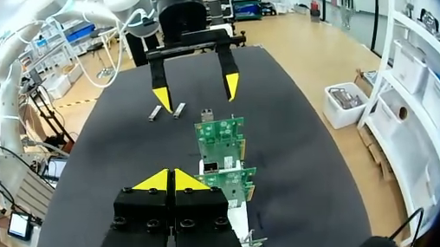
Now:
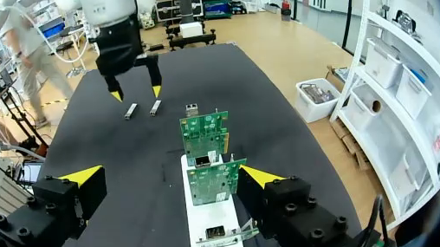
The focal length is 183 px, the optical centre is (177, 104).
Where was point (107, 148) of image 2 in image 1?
[130, 148]
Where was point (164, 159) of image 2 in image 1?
[185, 161]
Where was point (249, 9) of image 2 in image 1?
[278, 10]
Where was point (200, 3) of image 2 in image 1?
[230, 5]
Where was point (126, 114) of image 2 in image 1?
[150, 116]
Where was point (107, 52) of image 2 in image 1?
moved
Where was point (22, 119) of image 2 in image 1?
[51, 116]
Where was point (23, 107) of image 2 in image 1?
[52, 106]
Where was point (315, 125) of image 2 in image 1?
[342, 132]
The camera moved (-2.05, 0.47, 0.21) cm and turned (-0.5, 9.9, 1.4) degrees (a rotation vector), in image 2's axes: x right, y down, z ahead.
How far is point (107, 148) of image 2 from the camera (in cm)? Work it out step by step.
Match in image 1: (130, 148)
Lens distortion: too large to triangulate
Depth: about 40.2 cm
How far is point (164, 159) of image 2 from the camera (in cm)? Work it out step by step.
Match in image 1: (185, 161)
Lens distortion: small
With the camera's turn undone = (185, 161) rotated by (0.5, -9.9, -1.4) degrees = (155, 160)
Parallax in x = 155 - 164 = -9 px, too small to triangulate
Depth: about 36.4 cm
